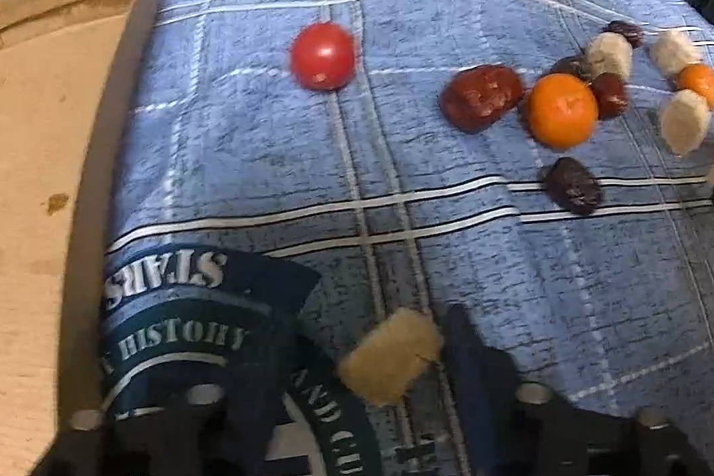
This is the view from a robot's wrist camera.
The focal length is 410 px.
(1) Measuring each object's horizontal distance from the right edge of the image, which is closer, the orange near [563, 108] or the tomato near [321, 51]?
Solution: the orange
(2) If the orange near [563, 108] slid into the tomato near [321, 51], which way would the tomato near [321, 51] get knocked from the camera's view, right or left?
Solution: left
